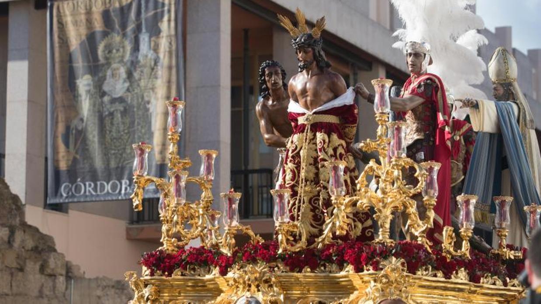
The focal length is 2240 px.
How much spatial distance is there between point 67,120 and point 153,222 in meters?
6.99

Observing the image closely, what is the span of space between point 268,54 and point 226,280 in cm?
3003

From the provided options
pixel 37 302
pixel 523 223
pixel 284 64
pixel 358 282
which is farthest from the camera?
pixel 284 64

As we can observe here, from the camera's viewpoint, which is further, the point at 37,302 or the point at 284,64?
the point at 284,64

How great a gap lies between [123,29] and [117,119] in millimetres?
1493

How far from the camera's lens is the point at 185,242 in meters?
18.5

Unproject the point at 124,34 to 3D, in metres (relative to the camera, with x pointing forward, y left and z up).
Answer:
(36.67, 2.39, 1.92)

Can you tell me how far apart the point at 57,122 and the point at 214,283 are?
19568 millimetres

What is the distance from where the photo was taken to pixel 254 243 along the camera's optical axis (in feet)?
59.1

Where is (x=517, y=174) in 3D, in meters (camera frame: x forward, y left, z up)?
(20.78, -2.29, -0.21)

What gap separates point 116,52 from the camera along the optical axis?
36814mm

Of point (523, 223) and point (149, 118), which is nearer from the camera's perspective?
point (523, 223)

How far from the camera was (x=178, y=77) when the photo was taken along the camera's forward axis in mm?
35468

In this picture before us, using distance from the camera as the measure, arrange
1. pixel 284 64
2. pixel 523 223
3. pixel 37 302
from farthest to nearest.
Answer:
pixel 284 64 → pixel 37 302 → pixel 523 223

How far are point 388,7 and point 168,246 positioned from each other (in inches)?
1207

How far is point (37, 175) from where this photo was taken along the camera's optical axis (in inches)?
1487

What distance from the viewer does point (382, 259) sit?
15.9 m

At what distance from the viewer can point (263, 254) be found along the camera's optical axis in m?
16.9

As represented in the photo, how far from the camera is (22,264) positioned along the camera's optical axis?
108 ft

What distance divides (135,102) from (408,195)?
20.3 m

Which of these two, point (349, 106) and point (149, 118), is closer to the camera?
point (349, 106)

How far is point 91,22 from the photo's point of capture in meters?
37.3

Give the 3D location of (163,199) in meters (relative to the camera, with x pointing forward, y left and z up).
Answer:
(18.79, 0.90, -0.40)
